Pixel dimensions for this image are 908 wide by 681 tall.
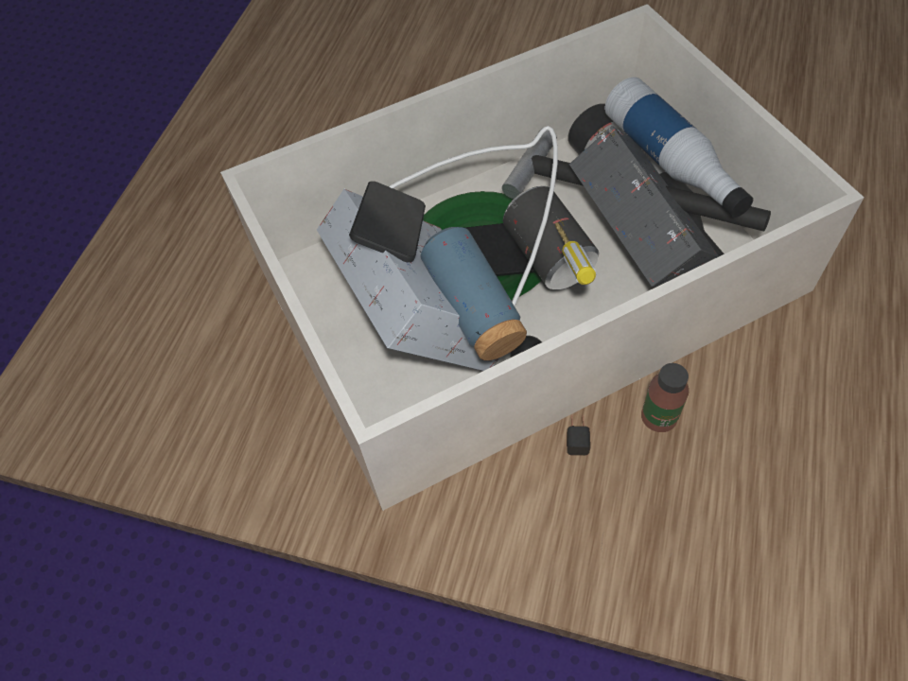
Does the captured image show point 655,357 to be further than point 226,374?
No

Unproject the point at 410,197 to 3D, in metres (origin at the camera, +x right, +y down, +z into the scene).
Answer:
(-0.052, -0.170, 0.946)

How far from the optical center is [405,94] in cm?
124.3

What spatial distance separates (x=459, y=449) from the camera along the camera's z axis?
2.794 ft

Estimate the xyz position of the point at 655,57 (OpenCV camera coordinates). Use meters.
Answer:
(0.272, -0.381, 1.073)

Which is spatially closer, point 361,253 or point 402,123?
point 361,253

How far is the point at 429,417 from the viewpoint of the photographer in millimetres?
762

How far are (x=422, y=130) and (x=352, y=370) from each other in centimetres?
32.0

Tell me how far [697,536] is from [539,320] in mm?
318

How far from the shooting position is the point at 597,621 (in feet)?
2.630

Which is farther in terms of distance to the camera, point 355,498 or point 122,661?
point 122,661

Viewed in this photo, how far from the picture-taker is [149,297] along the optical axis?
1.054 meters

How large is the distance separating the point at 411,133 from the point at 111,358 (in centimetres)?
47.5

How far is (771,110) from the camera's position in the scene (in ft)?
3.875

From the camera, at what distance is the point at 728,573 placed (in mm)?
820

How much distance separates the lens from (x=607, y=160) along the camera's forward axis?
3.173ft

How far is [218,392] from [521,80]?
554 mm
